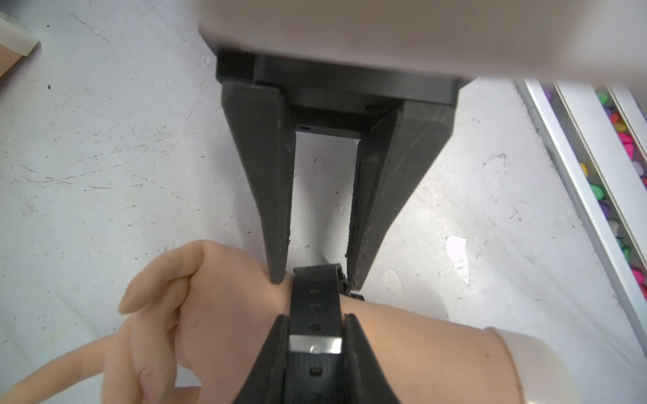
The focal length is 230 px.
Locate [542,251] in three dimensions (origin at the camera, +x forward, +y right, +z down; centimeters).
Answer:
(14.7, 14.5, 3.2)

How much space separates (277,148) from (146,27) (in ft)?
0.725

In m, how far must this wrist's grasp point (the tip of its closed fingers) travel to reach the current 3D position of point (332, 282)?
0.019

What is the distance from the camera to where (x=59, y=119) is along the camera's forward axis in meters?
0.198

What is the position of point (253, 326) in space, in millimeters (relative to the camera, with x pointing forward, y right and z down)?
(112, -32, 59)

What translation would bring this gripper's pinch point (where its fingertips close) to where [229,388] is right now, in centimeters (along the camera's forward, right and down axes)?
(1.4, -4.3, 3.5)

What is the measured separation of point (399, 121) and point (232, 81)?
0.058m

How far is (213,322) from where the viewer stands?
118 millimetres

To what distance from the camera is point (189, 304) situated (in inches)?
4.85

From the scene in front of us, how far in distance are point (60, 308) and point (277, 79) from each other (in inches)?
9.63

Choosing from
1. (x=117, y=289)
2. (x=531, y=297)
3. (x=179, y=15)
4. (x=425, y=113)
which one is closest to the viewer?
(x=425, y=113)

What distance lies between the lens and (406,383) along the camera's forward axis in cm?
8.5

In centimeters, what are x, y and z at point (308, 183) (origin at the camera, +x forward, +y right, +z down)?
(16.7, -0.7, -1.1)

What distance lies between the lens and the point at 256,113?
77 millimetres

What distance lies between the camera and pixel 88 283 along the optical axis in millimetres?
177

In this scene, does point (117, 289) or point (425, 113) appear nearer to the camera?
point (425, 113)

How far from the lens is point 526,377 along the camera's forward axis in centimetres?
7.8

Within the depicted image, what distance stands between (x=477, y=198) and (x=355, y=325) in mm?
125

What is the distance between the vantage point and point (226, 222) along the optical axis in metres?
0.171

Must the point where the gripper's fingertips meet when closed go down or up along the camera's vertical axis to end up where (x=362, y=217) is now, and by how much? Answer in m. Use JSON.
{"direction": "up", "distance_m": 0.042}

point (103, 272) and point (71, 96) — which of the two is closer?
point (103, 272)

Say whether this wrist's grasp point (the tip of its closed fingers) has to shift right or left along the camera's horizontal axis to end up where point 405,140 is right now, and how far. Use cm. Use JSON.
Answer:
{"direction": "right", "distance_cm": 3.1}

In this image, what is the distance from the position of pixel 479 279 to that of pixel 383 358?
99 millimetres

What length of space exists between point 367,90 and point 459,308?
0.146m

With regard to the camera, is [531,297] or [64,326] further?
[64,326]

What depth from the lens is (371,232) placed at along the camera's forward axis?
9.4 centimetres

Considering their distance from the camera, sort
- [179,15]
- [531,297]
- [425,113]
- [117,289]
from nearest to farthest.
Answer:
[425,113] < [531,297] < [117,289] < [179,15]
